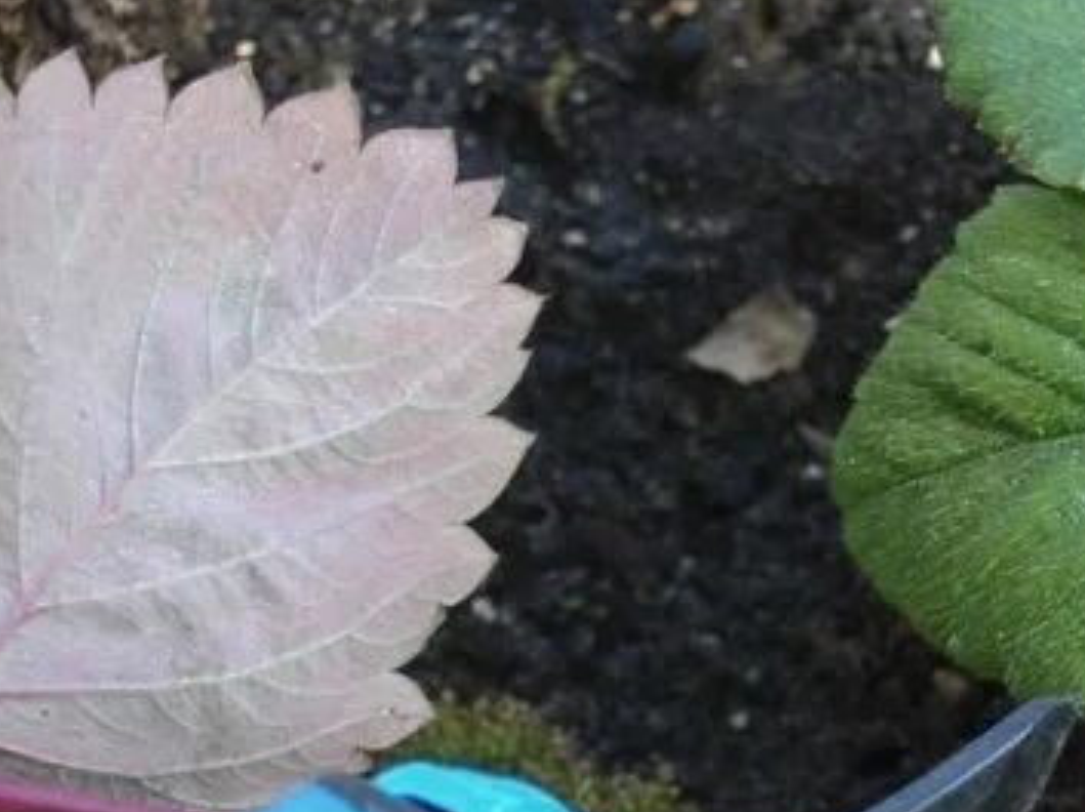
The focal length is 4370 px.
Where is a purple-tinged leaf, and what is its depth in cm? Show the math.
Position in the image: (173, 425)
Endpoints: (106, 782), (235, 69)
Size in pixels = √((235 - 106)² + (782 - 69)²) = 725 px
Real size ≈ 7.2 cm
Distance from the camera = focal length × real size / size in pixels = 4370 × 7.2 / 725 = 43.4 cm
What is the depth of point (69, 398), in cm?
43.2
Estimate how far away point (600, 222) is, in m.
0.480
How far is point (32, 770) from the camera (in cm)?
43.3
